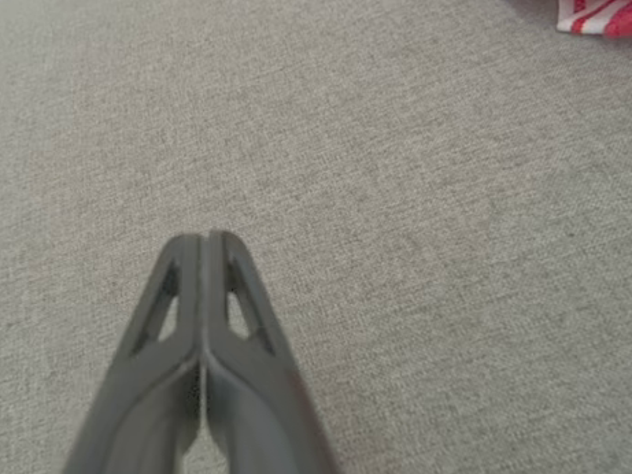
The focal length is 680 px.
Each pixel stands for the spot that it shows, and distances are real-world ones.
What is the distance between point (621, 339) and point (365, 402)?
6.0 cm

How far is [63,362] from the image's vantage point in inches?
7.54

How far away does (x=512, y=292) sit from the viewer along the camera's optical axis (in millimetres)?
176

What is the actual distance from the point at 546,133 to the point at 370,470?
4.30 inches

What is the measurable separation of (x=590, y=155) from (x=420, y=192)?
0.05 m

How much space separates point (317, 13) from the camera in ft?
0.89

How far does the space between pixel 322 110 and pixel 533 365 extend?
0.363ft

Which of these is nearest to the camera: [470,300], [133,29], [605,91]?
[470,300]

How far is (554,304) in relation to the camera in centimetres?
17.1

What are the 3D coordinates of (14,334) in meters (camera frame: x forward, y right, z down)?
(0.202, -0.095, 0.031)

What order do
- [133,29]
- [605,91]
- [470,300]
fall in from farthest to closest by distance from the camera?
[133,29]
[605,91]
[470,300]

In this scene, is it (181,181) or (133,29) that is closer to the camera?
(181,181)

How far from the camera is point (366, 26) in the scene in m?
0.26

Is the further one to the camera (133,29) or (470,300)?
(133,29)

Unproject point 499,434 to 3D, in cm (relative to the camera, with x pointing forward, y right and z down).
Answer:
(15.6, 4.0, 4.4)

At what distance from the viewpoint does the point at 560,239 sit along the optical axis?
182 mm

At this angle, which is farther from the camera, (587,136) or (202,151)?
(202,151)

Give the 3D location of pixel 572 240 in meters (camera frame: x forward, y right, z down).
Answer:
(0.181, 0.064, 0.001)

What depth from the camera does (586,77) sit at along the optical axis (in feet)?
0.70

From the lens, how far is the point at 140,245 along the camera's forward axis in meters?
0.21

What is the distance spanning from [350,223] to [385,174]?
20mm

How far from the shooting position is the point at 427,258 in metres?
0.19

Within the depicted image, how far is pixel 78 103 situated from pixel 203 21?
6.6 cm
